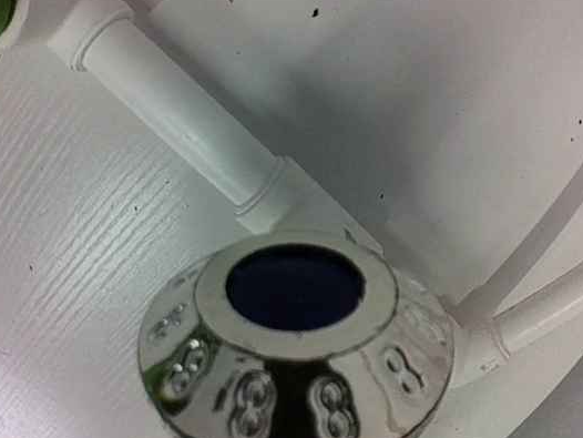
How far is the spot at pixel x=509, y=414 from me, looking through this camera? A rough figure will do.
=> 27 centimetres
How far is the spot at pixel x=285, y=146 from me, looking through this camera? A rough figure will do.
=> 17 centimetres
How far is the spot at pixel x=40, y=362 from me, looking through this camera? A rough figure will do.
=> 17 centimetres
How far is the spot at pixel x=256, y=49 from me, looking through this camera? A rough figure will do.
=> 16 centimetres
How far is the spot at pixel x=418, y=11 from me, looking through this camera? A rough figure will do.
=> 16 centimetres
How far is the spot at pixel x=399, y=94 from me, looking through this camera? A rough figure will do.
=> 17 centimetres
